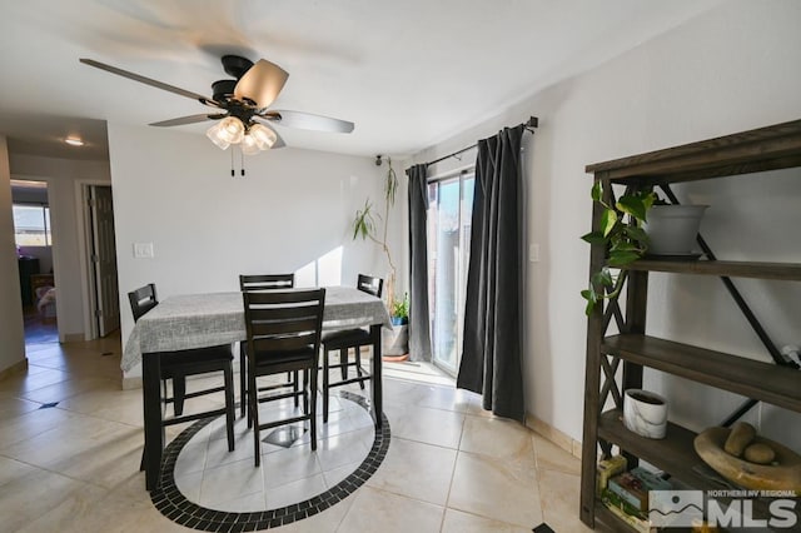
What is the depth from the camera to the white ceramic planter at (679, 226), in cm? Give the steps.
Edge pixels: (644, 228), (700, 228)
Real size across the view ≈ 22.1 cm
Size in pixels = 700 − 644 = 56 px
Focal length ≈ 340 px
Depth = focal length × real size / size in pixels = 340 × 22.1 / 56 = 134.2 cm
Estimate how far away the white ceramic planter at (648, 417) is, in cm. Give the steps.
Edge pixels: (646, 390), (646, 437)
Real size across the view ≈ 20.2 cm
Size in pixels = 437 − 390 = 47 px
Depth = focal length × real size / size in pixels = 340 × 20.2 / 47 = 146.1 cm
